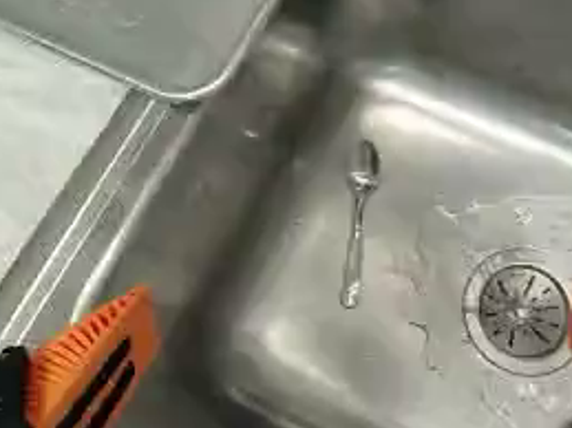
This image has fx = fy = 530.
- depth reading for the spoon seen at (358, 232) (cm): 50.6
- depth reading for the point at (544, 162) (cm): 47.6
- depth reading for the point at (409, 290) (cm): 49.1
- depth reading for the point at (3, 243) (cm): 32.6
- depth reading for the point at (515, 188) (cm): 48.4
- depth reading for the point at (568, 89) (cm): 42.5
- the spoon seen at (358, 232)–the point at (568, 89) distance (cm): 23.1
